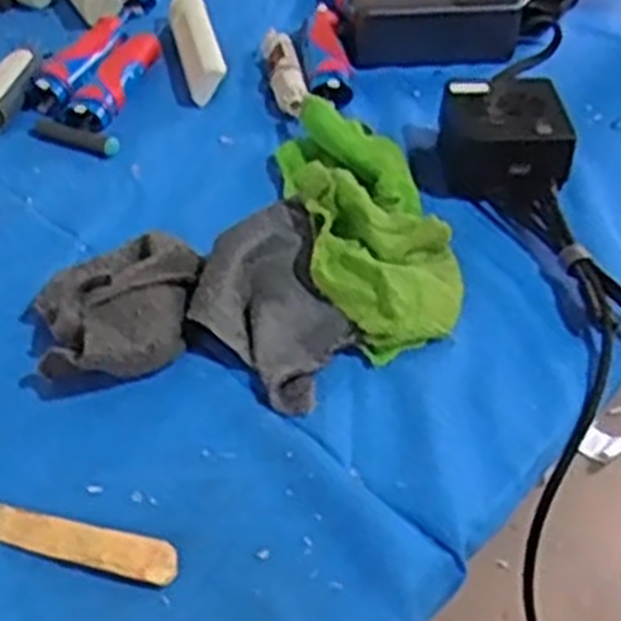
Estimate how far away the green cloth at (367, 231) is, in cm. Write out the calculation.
Edges: (305, 97), (451, 332)
Real size: about 17.4 cm
Size in the image = sqrt((451 - 305)^2 + (332 - 97)^2) = 277 px
Focal length: about 990 px
Depth = focal length * real size / size in the image = 990 * 17.4 / 277 = 62.2 cm
